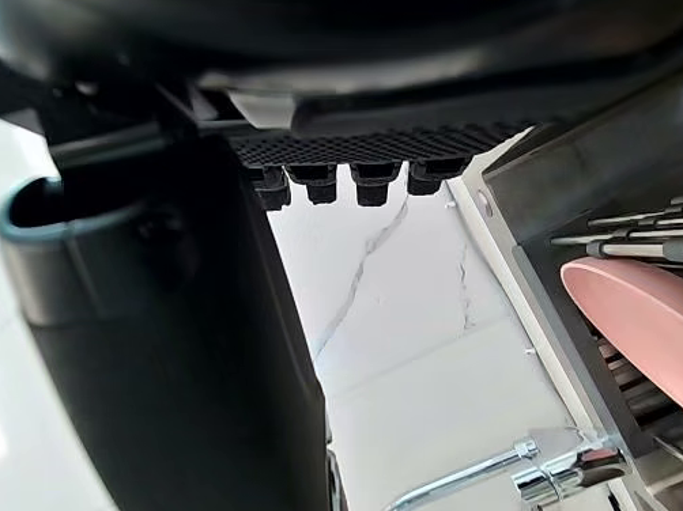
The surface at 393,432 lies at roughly 54.1 cm from the camera.
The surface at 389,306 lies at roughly 54.2 cm from the camera.
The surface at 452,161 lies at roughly 10.3 cm from the camera.
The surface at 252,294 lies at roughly 6.1 cm from the camera.
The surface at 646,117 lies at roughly 33.8 cm from the camera.
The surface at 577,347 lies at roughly 36.0 cm from the camera.
